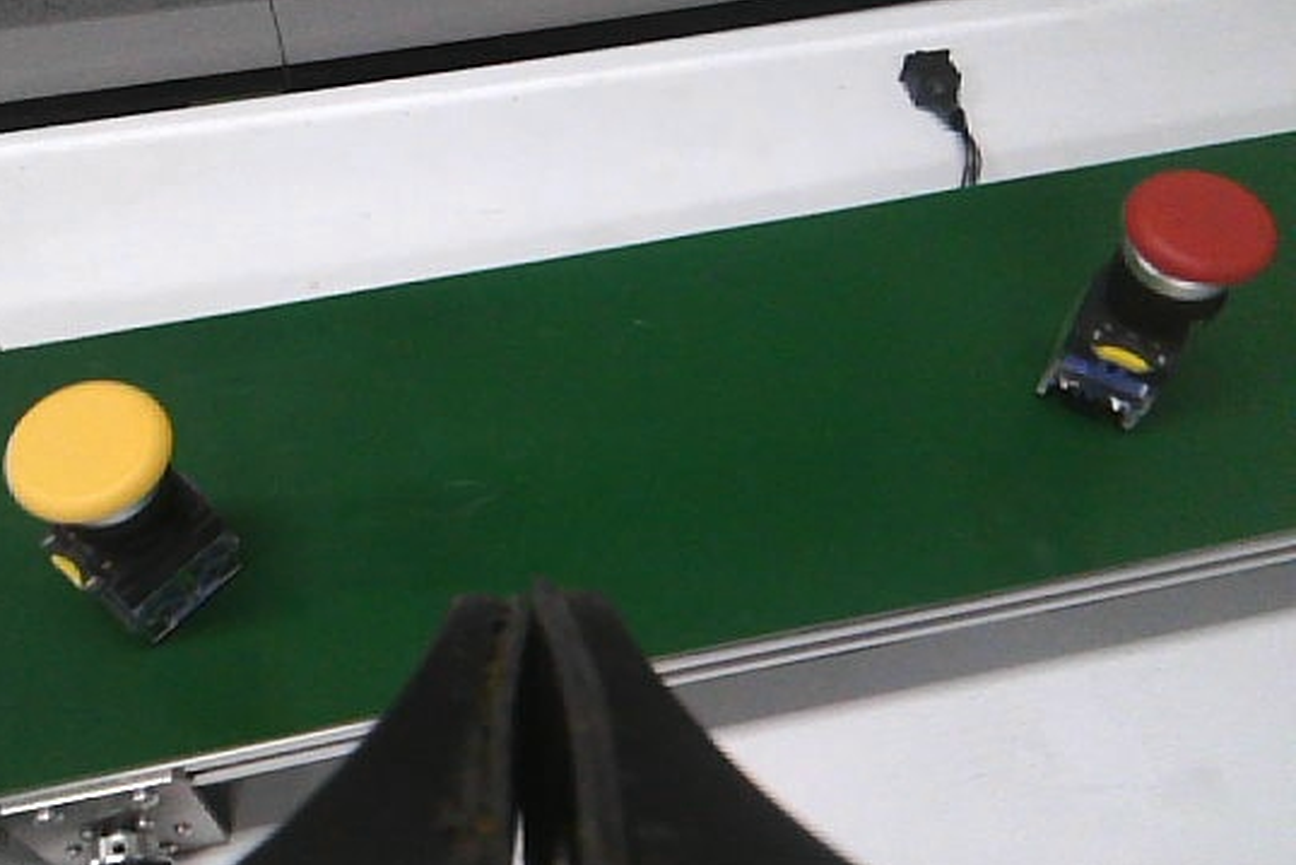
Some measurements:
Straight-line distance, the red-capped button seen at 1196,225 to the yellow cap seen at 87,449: 30 cm.
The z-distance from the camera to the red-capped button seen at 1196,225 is 32 cm.
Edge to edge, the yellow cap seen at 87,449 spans 4 cm.
